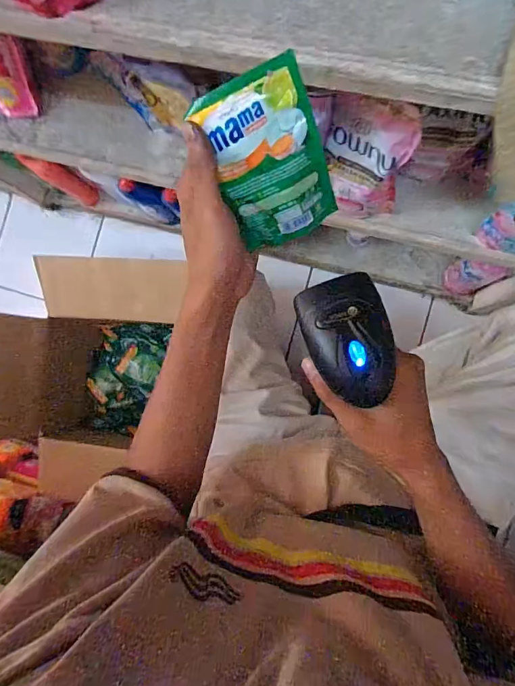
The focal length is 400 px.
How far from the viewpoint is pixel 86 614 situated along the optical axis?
23.6cm

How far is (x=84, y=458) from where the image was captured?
0.871m

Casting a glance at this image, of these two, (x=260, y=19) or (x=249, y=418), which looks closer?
(x=260, y=19)

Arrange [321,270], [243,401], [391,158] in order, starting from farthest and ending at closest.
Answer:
[321,270], [243,401], [391,158]

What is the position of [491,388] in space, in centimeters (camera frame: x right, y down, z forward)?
(29.1, 5.7, 49.5)

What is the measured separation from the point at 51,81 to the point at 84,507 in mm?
753

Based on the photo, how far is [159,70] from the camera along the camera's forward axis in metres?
0.463

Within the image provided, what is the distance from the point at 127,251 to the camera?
118.5 centimetres

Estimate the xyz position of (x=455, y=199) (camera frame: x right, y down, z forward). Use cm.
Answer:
(28.9, -21.0, 58.2)

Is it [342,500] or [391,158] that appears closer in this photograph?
[342,500]

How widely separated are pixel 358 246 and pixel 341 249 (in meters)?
0.040

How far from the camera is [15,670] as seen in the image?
199 mm

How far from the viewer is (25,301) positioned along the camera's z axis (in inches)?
51.15

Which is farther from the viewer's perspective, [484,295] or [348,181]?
[484,295]

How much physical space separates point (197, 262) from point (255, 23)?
209 mm

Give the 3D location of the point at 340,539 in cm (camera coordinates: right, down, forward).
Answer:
(8.1, 19.0, 38.5)

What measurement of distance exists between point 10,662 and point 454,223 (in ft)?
2.220

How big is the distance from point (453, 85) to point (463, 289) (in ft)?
2.362

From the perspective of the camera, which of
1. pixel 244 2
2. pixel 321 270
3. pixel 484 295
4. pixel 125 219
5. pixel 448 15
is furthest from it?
pixel 125 219

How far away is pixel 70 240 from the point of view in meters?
1.230

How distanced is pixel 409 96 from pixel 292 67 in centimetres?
11.1

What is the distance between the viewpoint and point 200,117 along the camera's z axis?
280 millimetres

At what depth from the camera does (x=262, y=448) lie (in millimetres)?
514
